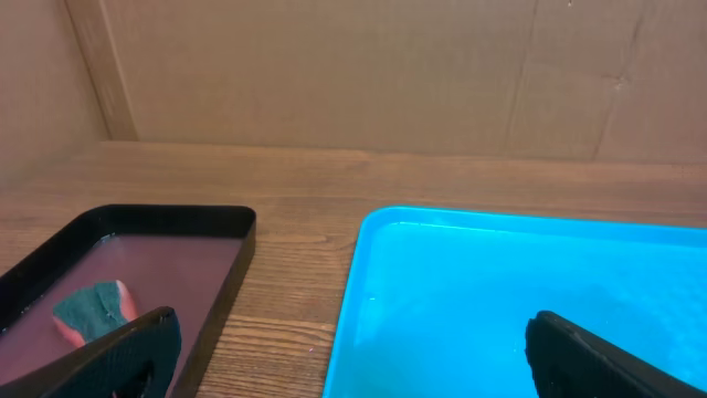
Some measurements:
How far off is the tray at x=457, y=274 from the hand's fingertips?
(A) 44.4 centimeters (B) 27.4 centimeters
(B) 27.4 centimeters
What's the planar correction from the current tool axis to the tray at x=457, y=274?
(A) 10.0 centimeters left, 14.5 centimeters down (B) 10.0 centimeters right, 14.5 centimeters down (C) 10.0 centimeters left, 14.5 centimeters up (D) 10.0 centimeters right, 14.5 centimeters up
(B) 10.0 centimeters right, 14.5 centimeters down
